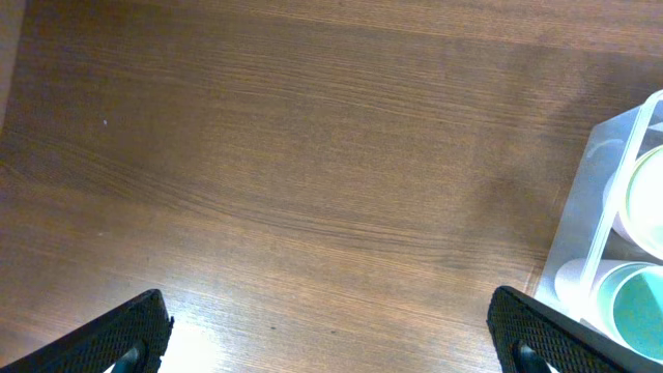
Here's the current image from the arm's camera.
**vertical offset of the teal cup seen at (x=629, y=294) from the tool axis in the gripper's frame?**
6 inches down

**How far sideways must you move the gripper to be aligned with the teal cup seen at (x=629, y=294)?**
10 inches to the right

